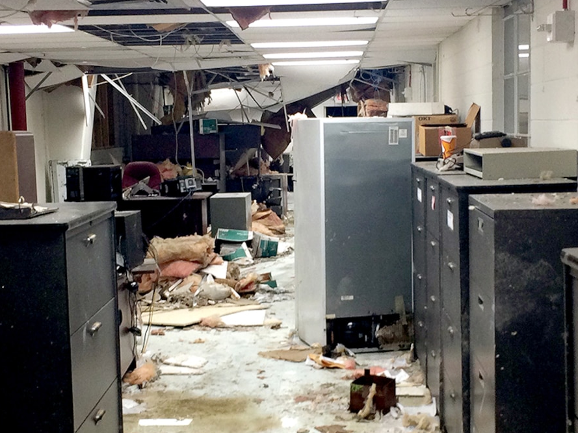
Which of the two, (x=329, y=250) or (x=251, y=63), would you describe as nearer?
(x=329, y=250)

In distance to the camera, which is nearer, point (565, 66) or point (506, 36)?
point (565, 66)

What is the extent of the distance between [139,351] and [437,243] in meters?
2.44

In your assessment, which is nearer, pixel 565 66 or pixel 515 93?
pixel 565 66

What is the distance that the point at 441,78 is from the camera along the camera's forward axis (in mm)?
7796

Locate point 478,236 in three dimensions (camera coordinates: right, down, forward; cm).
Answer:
(69, 7, 303)

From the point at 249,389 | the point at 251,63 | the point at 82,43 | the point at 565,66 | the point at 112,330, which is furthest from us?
the point at 251,63

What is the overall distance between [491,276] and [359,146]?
2423 mm

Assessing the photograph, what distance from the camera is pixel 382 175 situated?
5.13 metres

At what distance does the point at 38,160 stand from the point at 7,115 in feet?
2.83

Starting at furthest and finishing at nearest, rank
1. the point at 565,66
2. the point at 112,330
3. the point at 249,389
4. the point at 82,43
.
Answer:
the point at 82,43, the point at 249,389, the point at 565,66, the point at 112,330

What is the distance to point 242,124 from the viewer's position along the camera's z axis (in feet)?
39.4

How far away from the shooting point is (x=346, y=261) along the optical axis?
519 centimetres

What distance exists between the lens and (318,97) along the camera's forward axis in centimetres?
1362

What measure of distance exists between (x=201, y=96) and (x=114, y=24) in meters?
7.16

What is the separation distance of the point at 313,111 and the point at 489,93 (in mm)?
10113

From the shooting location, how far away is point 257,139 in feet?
39.4

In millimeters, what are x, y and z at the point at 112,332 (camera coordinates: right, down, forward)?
(-610, 402, 2870)

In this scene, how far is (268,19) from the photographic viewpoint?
5480 mm

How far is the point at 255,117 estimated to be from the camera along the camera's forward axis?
586 inches

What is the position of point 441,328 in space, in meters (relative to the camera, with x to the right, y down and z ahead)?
(0.71, 0.52, 3.89)

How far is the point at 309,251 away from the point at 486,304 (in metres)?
2.53

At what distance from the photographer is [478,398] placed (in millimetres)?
3130
